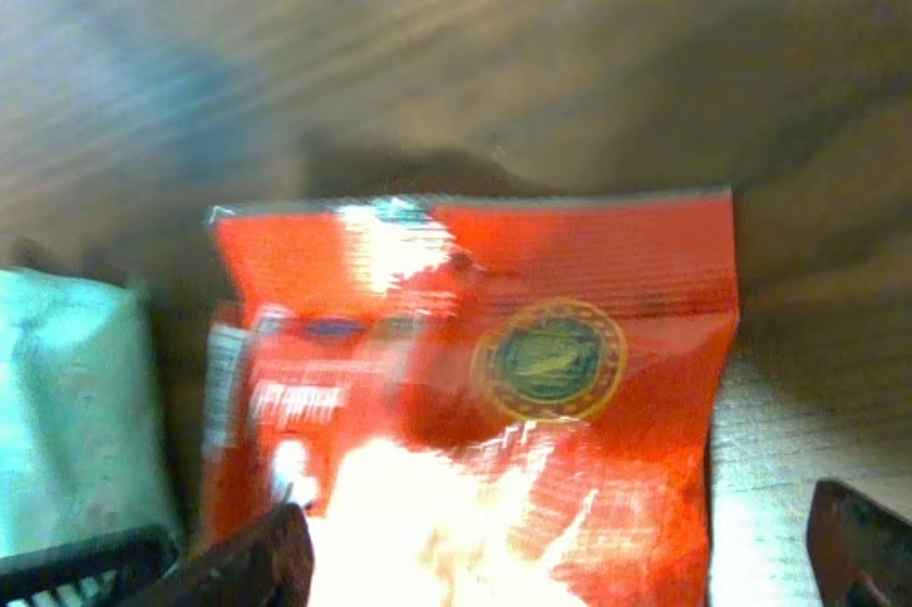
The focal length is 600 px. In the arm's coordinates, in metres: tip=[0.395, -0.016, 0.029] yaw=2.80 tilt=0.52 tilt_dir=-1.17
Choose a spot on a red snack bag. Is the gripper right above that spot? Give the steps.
Red snack bag: at (487, 340)
Spot straight below the gripper: (576, 509)
Offset right in the picture: about -0.021 m
Offset up in the picture: about 0.031 m
Picture right, in the arm's axes = (cos(yaw), sin(yaw)) = (cos(2.80), sin(2.80)) = (-0.942, 0.335)
Picture up, in the arm's axes = (-sin(yaw), cos(yaw)) = (-0.335, -0.942)
Move = offset right * picture right + offset up * picture up = -0.021 * (-0.942, 0.335) + 0.031 * (-0.335, -0.942) = (0.009, -0.036) m
Goal = tip + move = (0.395, -0.016) + (0.009, -0.036) = (0.404, -0.052) m
Distance to move = sqrt(0.009^2 + (-0.036)^2) = 0.037 m
Lined up (within 0.02 m)? 0.037 >= 0.02, so no
